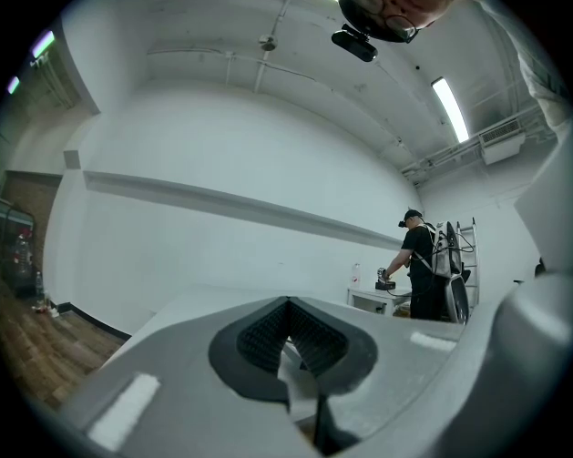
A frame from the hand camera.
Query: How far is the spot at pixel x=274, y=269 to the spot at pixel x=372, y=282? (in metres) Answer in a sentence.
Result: The spot at pixel x=274, y=269 and the spot at pixel x=372, y=282 are 1.34 m apart.
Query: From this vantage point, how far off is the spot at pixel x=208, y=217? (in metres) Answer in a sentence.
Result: From the viewpoint of this photo, the spot at pixel x=208, y=217 is 1.03 m away.
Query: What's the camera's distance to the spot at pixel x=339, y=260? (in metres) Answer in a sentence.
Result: The distance between the lens and the spot at pixel x=339, y=260 is 1.43 m.
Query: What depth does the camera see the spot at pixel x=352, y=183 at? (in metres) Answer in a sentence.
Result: The distance from the camera to the spot at pixel x=352, y=183 is 1.53 m.
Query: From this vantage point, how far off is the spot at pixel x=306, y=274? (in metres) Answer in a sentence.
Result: The distance between the lens and the spot at pixel x=306, y=274 is 1.26 m.
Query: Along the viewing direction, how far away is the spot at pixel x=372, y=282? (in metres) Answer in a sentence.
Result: The distance between the camera and the spot at pixel x=372, y=282 comes out to 1.57 m.
